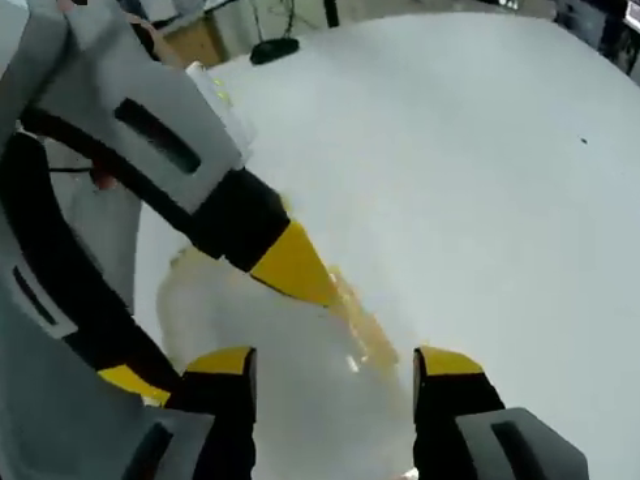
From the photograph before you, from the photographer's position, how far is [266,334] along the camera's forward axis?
0.690 ft

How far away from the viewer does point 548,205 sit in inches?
8.15

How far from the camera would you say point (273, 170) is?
29.0 centimetres

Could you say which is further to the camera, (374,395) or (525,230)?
(525,230)

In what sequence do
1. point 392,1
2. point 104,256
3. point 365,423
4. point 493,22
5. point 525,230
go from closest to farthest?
point 365,423
point 525,230
point 104,256
point 493,22
point 392,1

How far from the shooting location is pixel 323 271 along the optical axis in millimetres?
91

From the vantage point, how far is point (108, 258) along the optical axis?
0.27 m

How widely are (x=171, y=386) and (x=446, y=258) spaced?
0.21 metres

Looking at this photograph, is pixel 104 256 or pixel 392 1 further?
pixel 392 1

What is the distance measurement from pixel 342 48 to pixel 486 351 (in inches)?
19.84

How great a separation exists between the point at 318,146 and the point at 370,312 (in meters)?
0.19

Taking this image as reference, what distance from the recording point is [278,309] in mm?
218

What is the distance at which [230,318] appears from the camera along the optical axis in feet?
0.73

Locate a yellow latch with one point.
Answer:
[361,335]

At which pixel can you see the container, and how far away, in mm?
(316, 401), 179 mm

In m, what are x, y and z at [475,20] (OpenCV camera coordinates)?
(0.387, -0.547, 0.445)

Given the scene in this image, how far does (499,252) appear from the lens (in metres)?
0.20

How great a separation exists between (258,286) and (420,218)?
0.499 feet

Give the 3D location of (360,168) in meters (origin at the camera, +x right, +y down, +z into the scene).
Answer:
(0.040, -0.071, 0.269)
